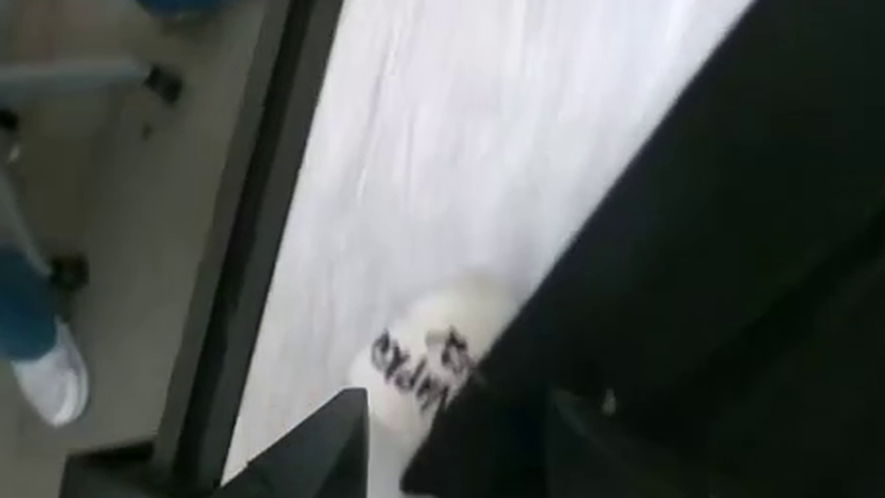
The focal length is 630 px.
Lateral offset, tool tip to the small white tag? Answer: 0.2 inches left.
Is the small white tag still farther away than 2 inches along the line the tool tip is pointing? Answer: No.
